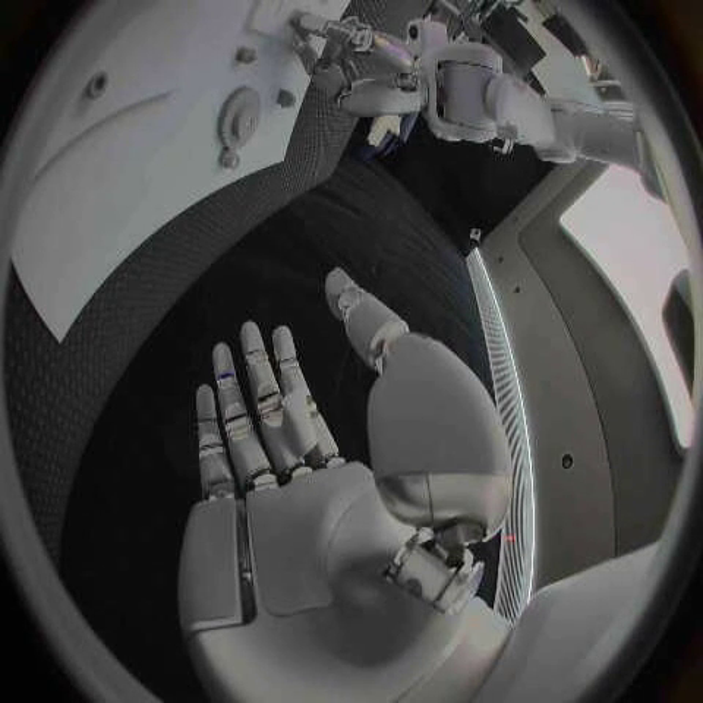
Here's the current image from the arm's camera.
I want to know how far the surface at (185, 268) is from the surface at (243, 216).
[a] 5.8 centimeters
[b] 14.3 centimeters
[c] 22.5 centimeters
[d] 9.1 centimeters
[b] 14.3 centimeters
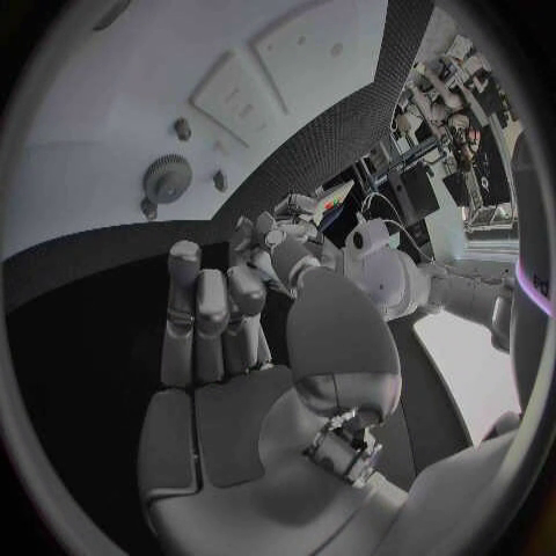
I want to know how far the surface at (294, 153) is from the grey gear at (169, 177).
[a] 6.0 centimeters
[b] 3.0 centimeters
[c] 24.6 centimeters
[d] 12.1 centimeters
[c] 24.6 centimeters
